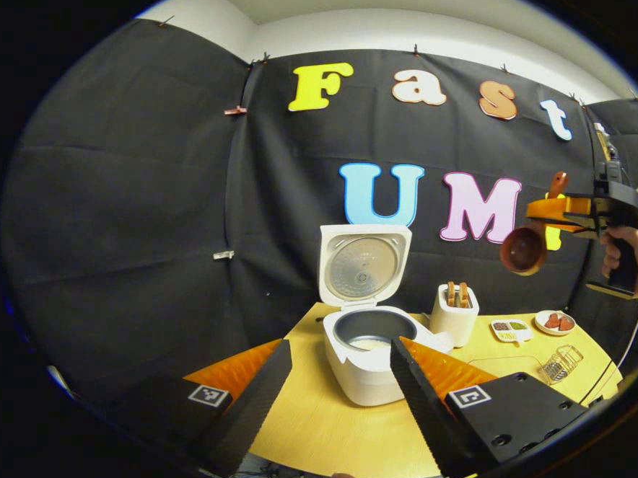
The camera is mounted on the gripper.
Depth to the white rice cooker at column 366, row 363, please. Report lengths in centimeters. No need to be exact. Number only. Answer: 34
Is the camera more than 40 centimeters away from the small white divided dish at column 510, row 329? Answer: yes
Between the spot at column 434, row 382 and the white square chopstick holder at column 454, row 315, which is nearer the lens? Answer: spot at column 434, row 382
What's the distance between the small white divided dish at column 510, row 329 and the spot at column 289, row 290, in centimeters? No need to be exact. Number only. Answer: 95
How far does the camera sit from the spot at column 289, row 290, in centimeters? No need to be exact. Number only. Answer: 103
